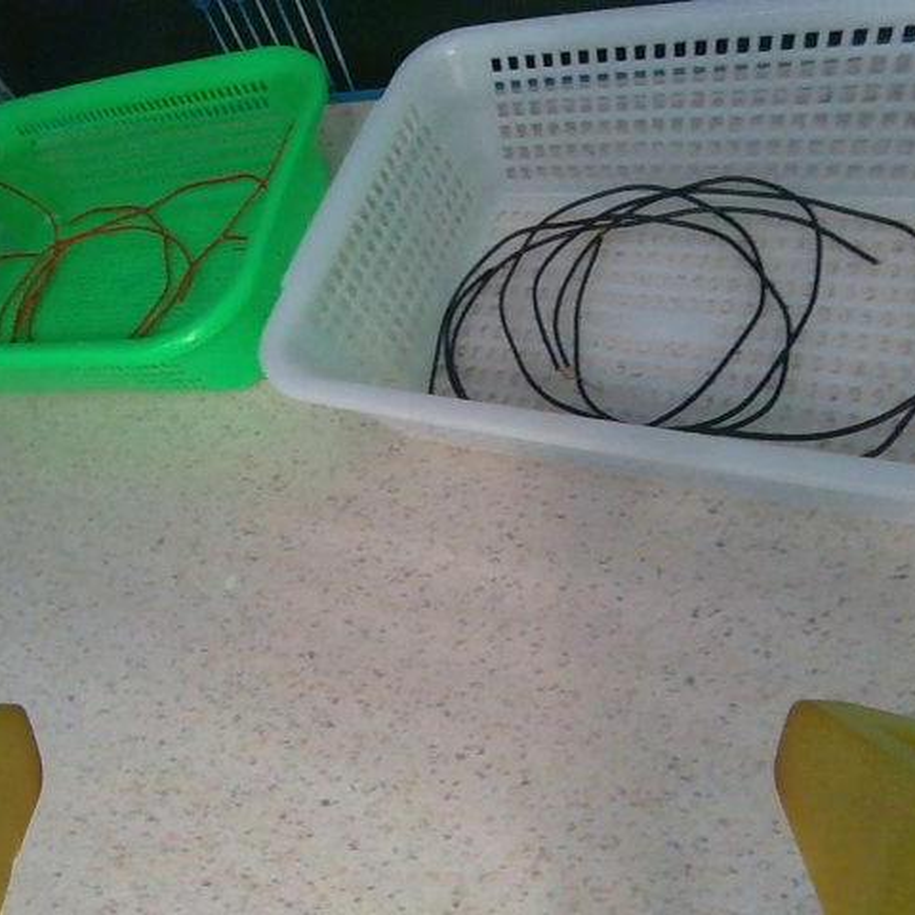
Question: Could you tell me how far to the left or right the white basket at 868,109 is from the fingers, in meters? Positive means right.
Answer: 0.244

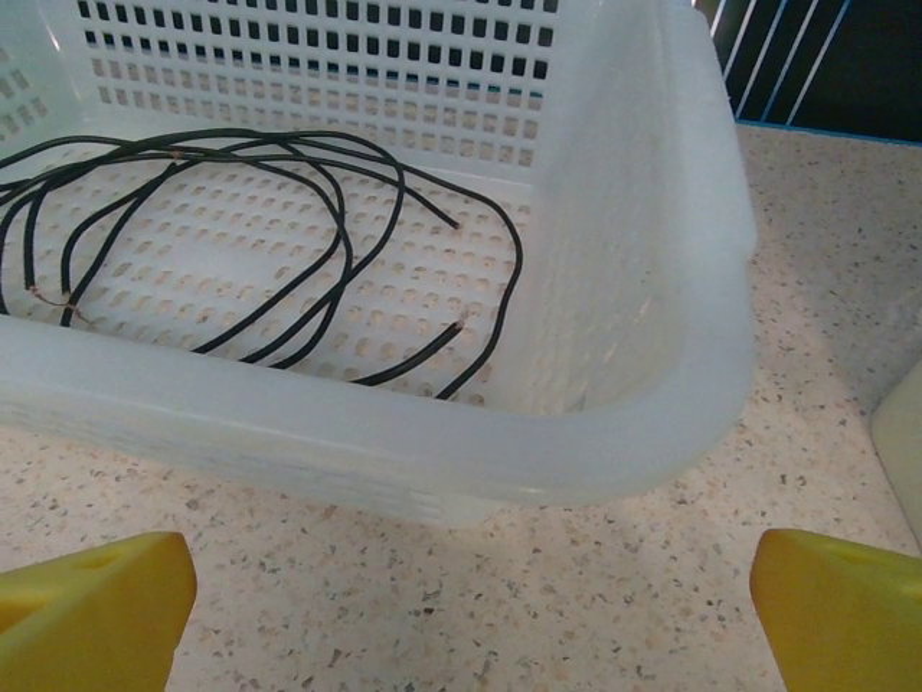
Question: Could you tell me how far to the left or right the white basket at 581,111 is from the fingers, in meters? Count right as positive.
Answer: 0.052

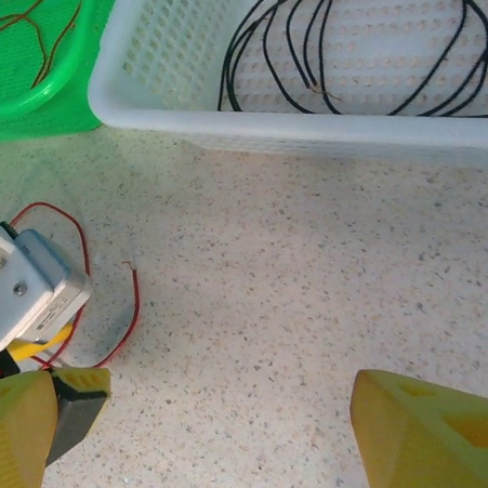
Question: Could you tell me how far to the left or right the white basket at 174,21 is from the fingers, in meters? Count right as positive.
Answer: -0.020

